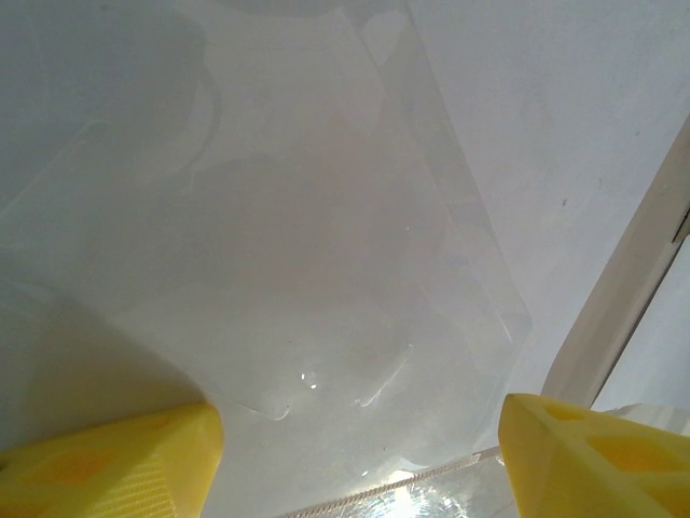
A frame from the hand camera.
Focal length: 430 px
### Depth of the point at (344, 380) from the viewer in cm? Answer in a sentence.
The image puts the point at (344, 380) at a depth of 10.6 cm.

### Compare the depth of the point at (557, 73) and the point at (134, 352). Which is farther? Answer in a sentence.
Looking at the point at (557, 73) and the point at (134, 352), the one further back is the point at (557, 73).

### Can you measure the point at (134, 352) to the point at (499, 89) in cm? Answer in a sentence.
The estimated distance from the point at (499, 89) to the point at (134, 352) is 9.4 cm.

### Tell me the distance between the camera and the point at (653, 119). Use cm. Answer in a sentence.
From where the picture was taken, the point at (653, 119) is about 14.0 cm away.

### Estimate how far from the lens the point at (421, 59) is. Use cm. Answer in a sentence.
The z-distance from the camera to the point at (421, 59) is 8.2 cm.

### Tell me how far into the scene the point at (388, 201) sits, measured from the camera. Use cm. Answer in a sentence.
The range from the camera to the point at (388, 201) is 9.3 cm.

